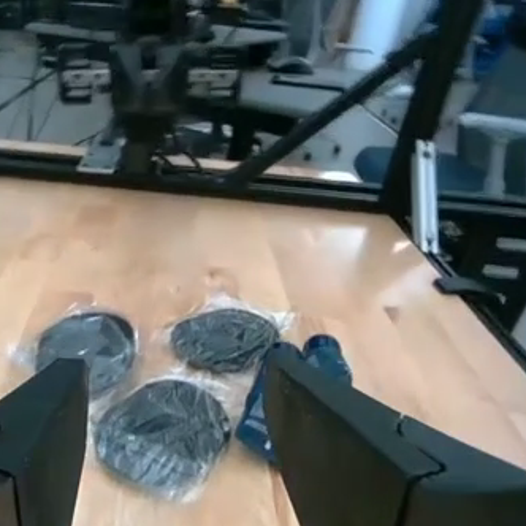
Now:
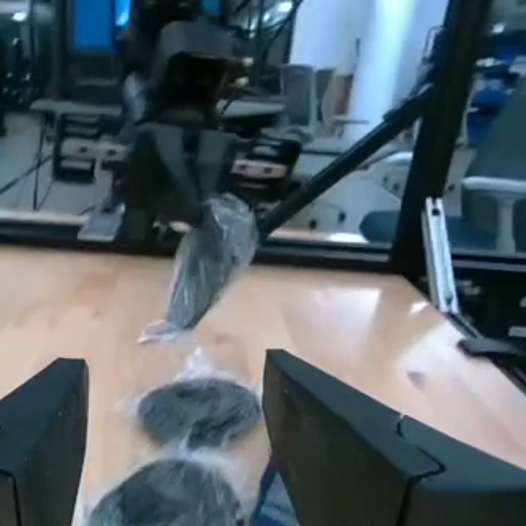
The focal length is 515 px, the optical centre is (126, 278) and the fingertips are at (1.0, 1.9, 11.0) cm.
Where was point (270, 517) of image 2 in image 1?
[253, 427]
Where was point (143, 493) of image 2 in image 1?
[143, 407]
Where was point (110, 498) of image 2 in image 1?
[113, 411]
